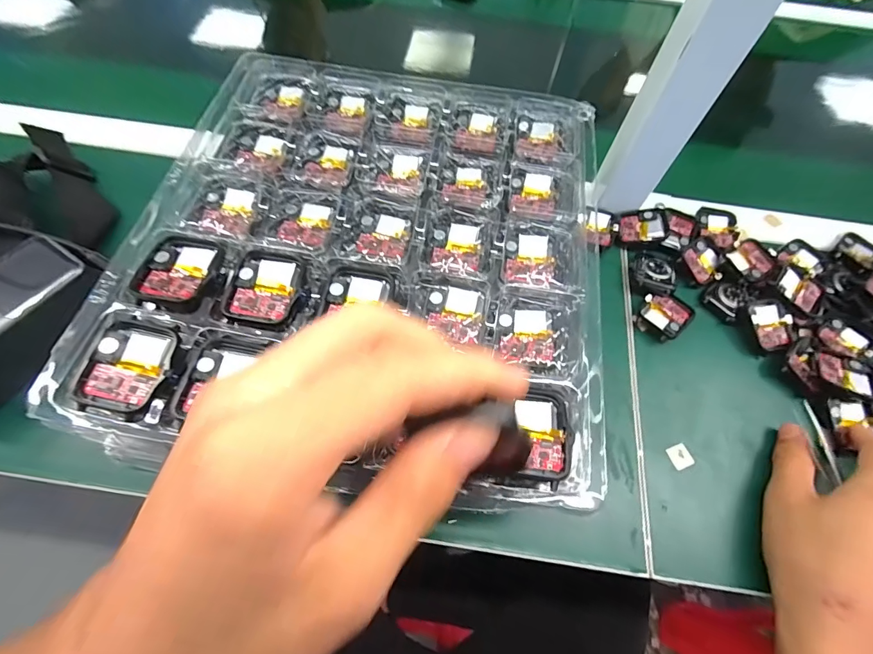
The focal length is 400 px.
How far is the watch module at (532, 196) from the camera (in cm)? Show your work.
Endpoints: (533, 171), (533, 217)
Actual size ~ 3.2 cm
Size in the image = 217 - 171 = 46 px
Distance from the camera = focal length * actual size / size in the image = 400 * 3.2 / 46 = 27.8 cm
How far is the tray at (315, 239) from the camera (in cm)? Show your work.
Endpoints: (25, 401), (601, 401)
Actual size ~ 36.2 cm
Size in the image = 601 - 25 = 576 px
Distance from the camera = focal length * actual size / size in the image = 400 * 36.2 / 576 = 25.1 cm
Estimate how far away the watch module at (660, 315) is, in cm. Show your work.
Endpoints: (644, 297), (690, 321)
Actual size ~ 4.4 cm
Size in the image = sqrt((690 - 644)**2 + (321 - 297)**2) = 52 px
Distance from the camera = focal length * actual size / size in the image = 400 * 4.4 / 52 = 33.8 cm
